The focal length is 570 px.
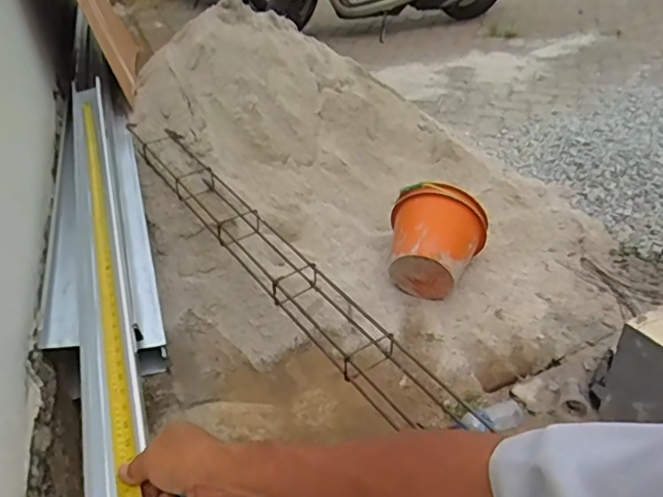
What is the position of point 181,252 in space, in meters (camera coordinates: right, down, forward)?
(-0.416, 0.010, 1.570)

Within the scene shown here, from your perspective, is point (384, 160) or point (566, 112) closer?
point (384, 160)

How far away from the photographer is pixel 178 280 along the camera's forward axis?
1526mm

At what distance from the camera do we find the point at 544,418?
1272 millimetres

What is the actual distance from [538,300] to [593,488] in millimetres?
1360

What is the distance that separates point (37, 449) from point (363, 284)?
96.0 centimetres

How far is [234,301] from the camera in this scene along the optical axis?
152.1 cm

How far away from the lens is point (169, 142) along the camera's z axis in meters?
1.695

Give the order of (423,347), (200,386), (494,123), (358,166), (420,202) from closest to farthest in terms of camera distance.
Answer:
1. (200,386)
2. (423,347)
3. (420,202)
4. (358,166)
5. (494,123)

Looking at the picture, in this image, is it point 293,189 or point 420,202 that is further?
point 293,189

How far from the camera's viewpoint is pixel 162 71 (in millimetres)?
1847

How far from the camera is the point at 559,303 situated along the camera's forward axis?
1.570m

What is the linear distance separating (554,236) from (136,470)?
1.528 meters

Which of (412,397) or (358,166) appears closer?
(412,397)

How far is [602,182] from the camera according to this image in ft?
6.112

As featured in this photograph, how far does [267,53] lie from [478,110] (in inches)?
44.64

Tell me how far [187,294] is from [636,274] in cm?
127.6

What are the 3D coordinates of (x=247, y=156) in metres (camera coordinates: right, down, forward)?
(-0.267, -0.291, 1.801)

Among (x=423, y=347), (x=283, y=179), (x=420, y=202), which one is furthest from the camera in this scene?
(x=283, y=179)

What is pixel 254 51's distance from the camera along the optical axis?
1908 millimetres

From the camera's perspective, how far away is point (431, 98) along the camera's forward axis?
8.897ft

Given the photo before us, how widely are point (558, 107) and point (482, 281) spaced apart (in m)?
1.415

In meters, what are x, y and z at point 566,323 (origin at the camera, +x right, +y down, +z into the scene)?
(0.622, 0.199, 1.497)
